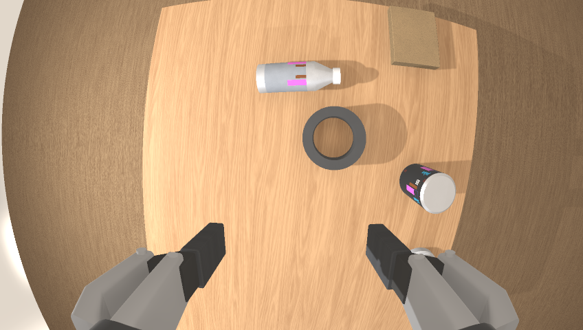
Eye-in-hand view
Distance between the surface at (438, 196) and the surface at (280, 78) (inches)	12.8
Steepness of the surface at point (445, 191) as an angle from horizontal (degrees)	0
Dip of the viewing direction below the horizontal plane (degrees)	80
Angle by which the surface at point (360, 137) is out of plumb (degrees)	90
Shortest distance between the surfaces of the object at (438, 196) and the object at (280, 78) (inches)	8.0
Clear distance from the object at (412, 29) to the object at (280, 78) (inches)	4.2
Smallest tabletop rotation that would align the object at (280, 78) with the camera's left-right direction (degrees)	1
